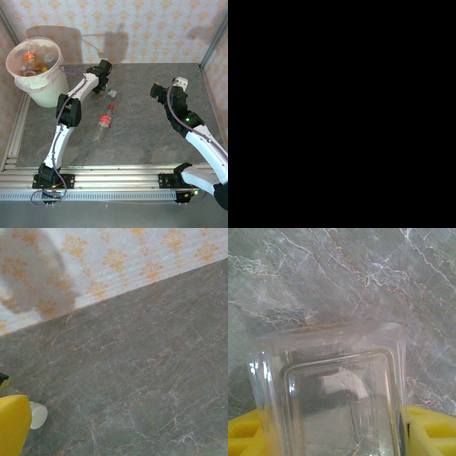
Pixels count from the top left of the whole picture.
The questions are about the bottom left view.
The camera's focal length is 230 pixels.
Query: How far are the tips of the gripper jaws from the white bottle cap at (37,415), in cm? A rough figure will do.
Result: 39 cm
